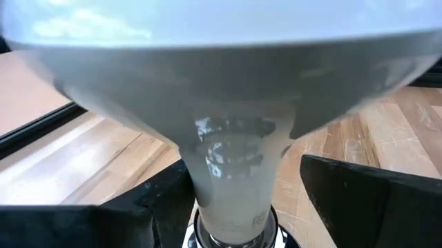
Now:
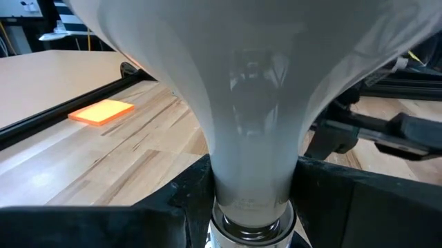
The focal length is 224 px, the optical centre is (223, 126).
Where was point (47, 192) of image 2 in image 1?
[76, 180]
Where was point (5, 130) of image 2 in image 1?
[41, 120]
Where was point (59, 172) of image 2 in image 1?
[85, 162]
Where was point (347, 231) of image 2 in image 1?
on the gripper
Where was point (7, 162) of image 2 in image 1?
[43, 150]
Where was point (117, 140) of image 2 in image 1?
[137, 132]
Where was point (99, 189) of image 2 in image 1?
[119, 179]
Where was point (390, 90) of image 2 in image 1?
[429, 78]
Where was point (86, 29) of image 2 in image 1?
hidden
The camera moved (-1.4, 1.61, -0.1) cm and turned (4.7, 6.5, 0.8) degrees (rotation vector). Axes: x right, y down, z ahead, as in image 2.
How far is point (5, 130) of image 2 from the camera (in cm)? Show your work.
In image 1: (41, 120)
Lens distortion: small
Without the rotation = (41, 120) rotated by (-4.7, -6.5, -0.8) degrees = (-6, 142)
Parallax in y = 142 - 130 = 12 px
Pixels from centre = 142 - 126 = 16 px
Depth = (focal length * move down - pixels from centre * move ahead) / parallax = (224 * 1.61 - 16 * (-0.1)) / 12 = (360.64 - (-1.6)) / 12 = 362.24 / 12 = 30.2 cm
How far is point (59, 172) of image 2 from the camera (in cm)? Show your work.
In image 1: (85, 162)
Lens distortion: small
Without the rotation = (85, 162) rotated by (-4.7, -6.5, -0.8) degrees = (45, 187)
Parallax in y = 187 - 172 = 15 px
Pixels from centre = 187 - 126 = 61 px
Depth = (focal length * move down - pixels from centre * move ahead) / parallax = (224 * 1.61 - 61 * (-0.1)) / 15 = (360.64 - (-6.1)) / 15 = 366.74 / 15 = 24.4 cm
